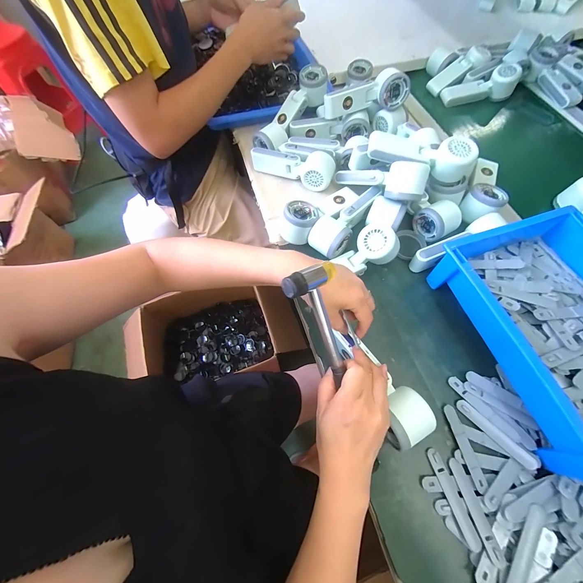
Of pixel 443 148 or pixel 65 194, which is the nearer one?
pixel 443 148

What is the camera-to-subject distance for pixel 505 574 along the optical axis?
268 mm

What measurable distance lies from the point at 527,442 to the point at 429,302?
207 mm

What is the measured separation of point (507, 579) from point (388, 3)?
1.16 m

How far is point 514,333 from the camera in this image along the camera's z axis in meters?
0.32

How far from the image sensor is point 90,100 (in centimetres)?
48.9

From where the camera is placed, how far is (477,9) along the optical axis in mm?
755

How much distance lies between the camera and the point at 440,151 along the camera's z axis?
419 millimetres

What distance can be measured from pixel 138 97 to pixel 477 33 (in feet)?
2.98

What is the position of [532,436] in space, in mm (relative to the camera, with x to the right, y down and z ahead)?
(305, 183, 327)

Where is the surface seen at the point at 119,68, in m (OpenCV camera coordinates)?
(-0.252, -0.327, 0.378)

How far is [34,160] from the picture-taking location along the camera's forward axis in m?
1.09

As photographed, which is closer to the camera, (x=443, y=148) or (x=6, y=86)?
(x=443, y=148)

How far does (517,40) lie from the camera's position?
0.66 meters

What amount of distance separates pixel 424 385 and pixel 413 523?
0.16 m

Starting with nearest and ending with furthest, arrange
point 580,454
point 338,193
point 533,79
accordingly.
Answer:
point 580,454
point 338,193
point 533,79

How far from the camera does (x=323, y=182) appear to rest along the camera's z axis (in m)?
0.49

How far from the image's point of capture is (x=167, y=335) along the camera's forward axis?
39.96 inches

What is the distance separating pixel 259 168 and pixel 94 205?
1.29m

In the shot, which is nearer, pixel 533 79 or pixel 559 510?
pixel 559 510

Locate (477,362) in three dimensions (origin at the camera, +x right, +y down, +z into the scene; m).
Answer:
(0.270, 0.104, 0.375)

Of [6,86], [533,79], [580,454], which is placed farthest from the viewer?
[6,86]

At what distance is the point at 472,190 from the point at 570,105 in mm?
445
